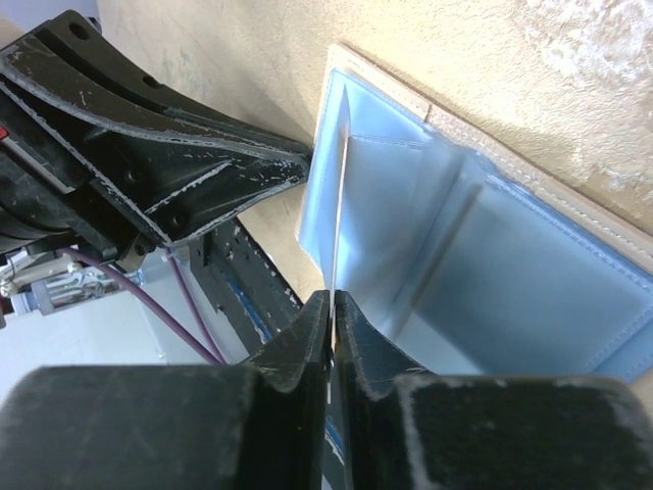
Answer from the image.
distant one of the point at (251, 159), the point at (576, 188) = The point at (251, 159)
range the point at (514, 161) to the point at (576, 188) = 2 cm
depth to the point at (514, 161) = 12 cm
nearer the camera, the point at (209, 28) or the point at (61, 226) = The point at (61, 226)
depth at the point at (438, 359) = 16 cm
